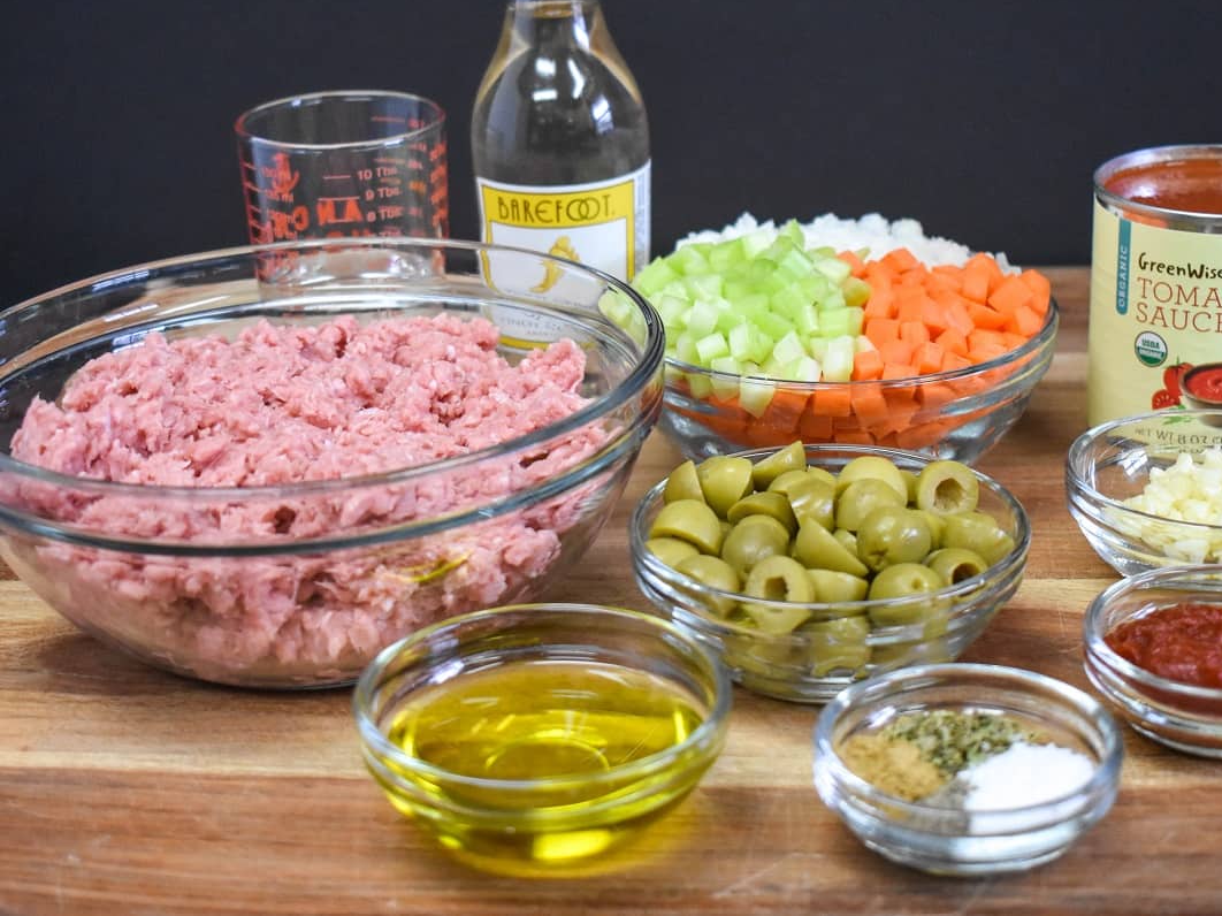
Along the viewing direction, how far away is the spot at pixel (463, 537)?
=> 577mm
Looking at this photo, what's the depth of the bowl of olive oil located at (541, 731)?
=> 557mm
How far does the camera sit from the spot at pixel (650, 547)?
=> 593mm
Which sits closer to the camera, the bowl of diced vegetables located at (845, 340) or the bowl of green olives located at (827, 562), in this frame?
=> the bowl of green olives
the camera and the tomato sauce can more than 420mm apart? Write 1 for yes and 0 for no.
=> 1
